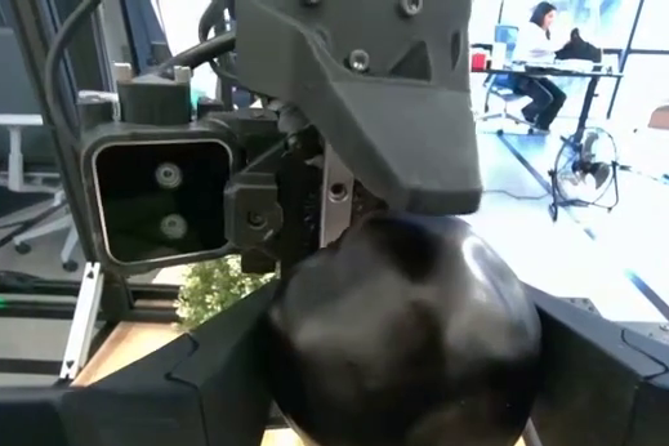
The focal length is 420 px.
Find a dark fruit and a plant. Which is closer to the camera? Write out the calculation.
Dark fruit: pixel (404, 321), depth ≈ 7.3 cm
Plant: pixel (217, 284), depth ≈ 45.5 cm
Comparison: 7.3 < 45.5
Closer: dark fruit
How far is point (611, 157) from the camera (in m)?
2.94
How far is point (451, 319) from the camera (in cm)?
7.3
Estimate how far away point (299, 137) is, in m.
0.14
